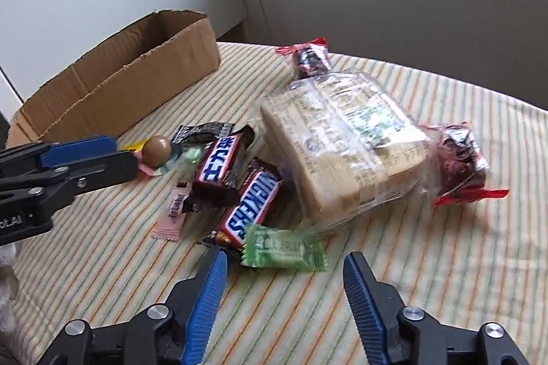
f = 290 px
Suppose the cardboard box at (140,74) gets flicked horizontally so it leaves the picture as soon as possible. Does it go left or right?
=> left
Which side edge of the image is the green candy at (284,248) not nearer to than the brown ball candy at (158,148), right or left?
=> left
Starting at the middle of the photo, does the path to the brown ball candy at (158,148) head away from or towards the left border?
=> towards
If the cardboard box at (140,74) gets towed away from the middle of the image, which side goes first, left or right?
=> left
